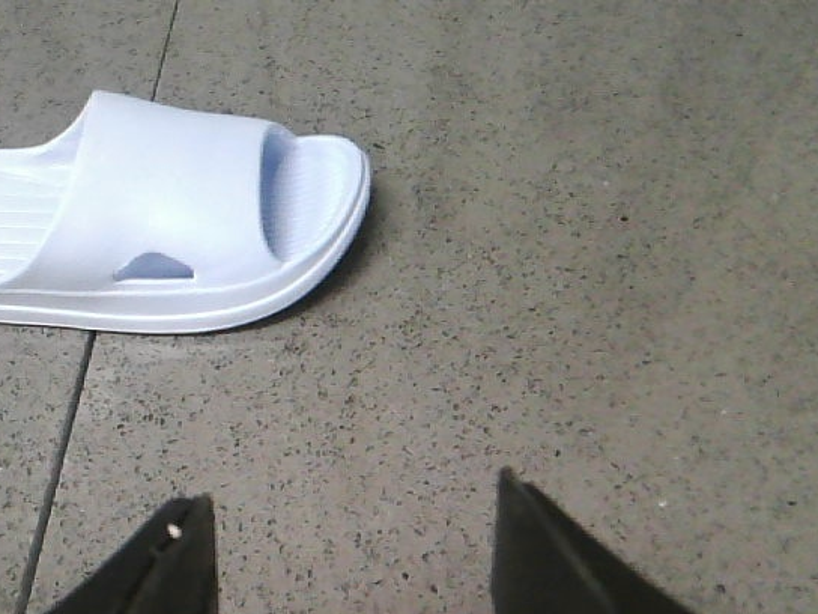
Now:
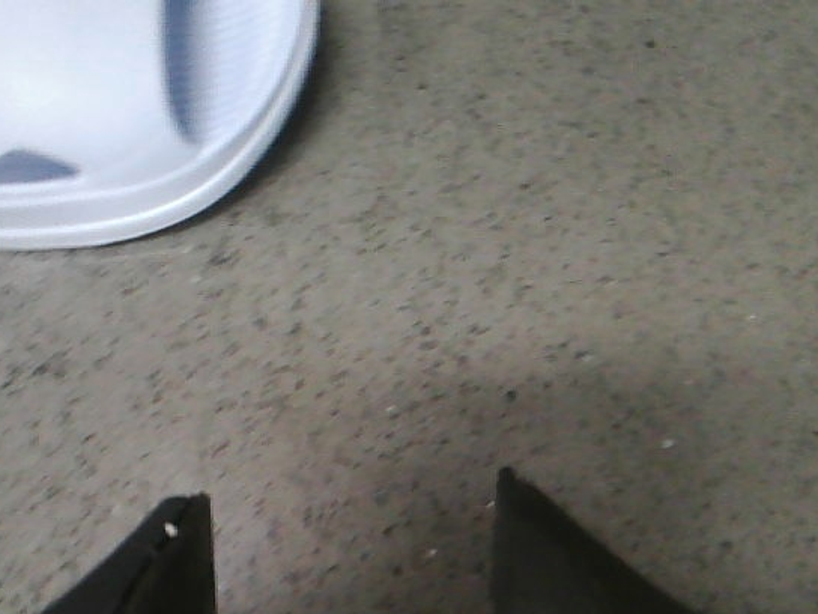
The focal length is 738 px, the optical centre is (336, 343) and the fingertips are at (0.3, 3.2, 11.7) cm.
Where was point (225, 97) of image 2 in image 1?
[301, 231]
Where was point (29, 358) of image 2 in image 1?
[138, 409]
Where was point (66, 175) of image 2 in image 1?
[184, 275]
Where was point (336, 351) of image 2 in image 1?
[382, 417]
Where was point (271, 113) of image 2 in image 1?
[335, 242]
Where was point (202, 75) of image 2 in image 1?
[285, 215]
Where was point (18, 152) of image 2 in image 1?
[153, 254]
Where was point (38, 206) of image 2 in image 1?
[158, 296]
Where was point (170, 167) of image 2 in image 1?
[259, 274]
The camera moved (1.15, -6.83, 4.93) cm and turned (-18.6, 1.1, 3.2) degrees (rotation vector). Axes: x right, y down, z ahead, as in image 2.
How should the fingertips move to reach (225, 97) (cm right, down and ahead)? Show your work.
In image 1: (301, 231)
Lens distortion: small
With the camera's turn undone = (301, 231) rotated by (18.6, -1.1, -3.2) degrees = (268, -34)
Disparity in y = -34 - 97 = -131 px
Pixels from centre = -34 - 343 = -377 px
Depth = (focal length · move down - pixels from centre · move ahead) / disparity = (738 · (-6.83) - (-377) · 4.93) / (-131) = (-5040.54 - (-1858.61)) / (-131) = -3181.93 / (-131) = 24.3 cm
Right of the camera = (x - centre x) · depth / focal length = (225 - 336) · 24.3 / 738 = -3.7 cm
Down from the camera = (y - centre y) · depth / focal length = (97 - 343) · 24.3 / 738 = -8.1 cm
From the fingertips = (right, down, depth) - fingertips = (-3.7, -8.1, 24.3) - (0.3, 3.2, 11.7) = (-4.0, -11.3, 12.6) cm
If I closed now, would that point be between the fingertips? no
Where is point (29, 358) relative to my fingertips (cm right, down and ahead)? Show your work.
In image 1: (138, 409)
Lens distortion: small
With the camera's turn undone = (138, 409) rotated by (18.6, -1.1, -3.2) degrees = (115, 178)
Disparity in y = 178 - 358 = -180 px
Pixels from centre = 178 - 343 = -165 px
Depth = (focal length · move down - pixels from centre · move ahead) / disparity = (738 · (-6.83) - (-165) · 4.93) / (-180) = (-5040.54 - (-813.45)) / (-180) = -4227.09 / (-180) = 23.5 cm
Right of the camera = (x - centre x) · depth / focal length = (29 - 336) · 23.5 / 738 = -9.8 cm
Down from the camera = (y - centre y) · depth / focal length = (358 - 343) · 23.5 / 738 = 0.5 cm
From the fingertips = (right, down, depth) - fingertips = (-9.8, 0.5, 23.5) - (0.3, 3.2, 11.7) = (-10.1, -2.7, 11.8) cm
If I closed now, would that point be between the fingertips? no
